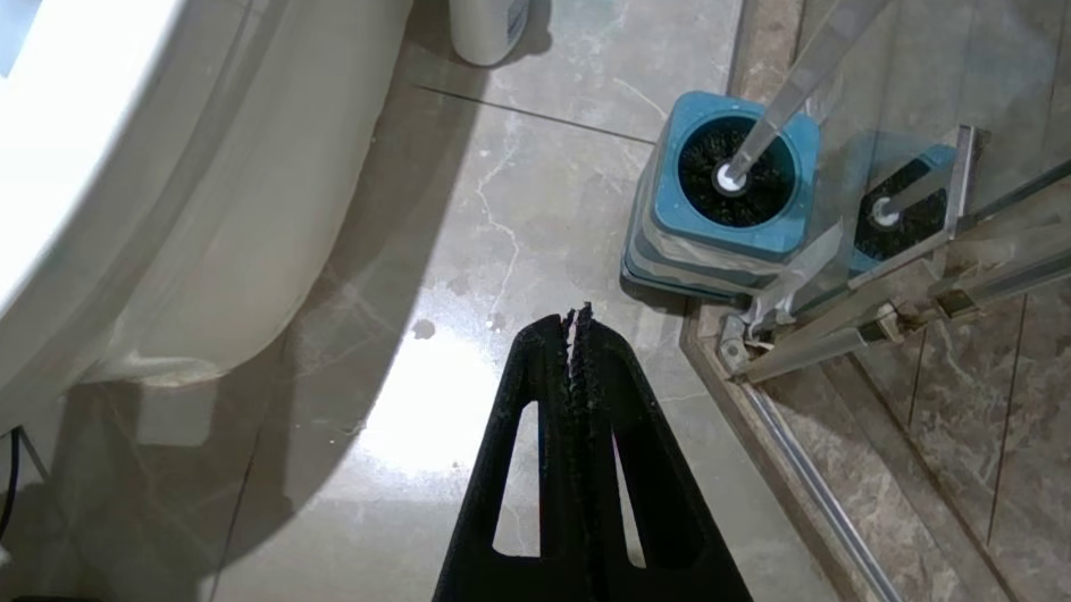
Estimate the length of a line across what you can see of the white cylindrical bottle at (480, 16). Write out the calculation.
Physical size: about 6.6 cm
Opposite edges: (450, 16), (526, 16)
Apparent size = 526 - 450 = 76 px
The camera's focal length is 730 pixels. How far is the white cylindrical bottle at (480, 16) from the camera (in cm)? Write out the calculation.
Depth = focal length * physical size / apparent size = 730 * 6.6 / 76 = 63.4 cm
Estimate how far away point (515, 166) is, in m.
0.654
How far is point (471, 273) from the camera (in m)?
0.642
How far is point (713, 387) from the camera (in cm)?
61.2
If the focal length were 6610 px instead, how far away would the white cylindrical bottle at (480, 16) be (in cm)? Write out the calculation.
Depth = focal length * physical size / apparent size = 6610 * 6.6 / 76 = 574.0 cm
